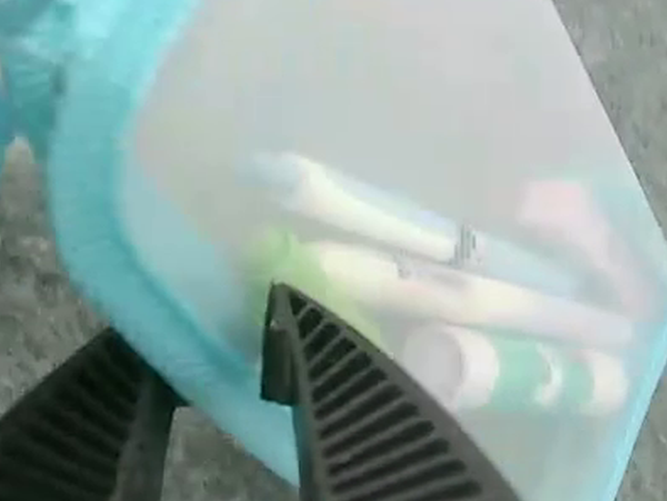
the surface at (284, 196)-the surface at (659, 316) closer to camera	the surface at (284, 196)
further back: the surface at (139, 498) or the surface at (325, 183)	the surface at (325, 183)
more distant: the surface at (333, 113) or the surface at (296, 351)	the surface at (333, 113)
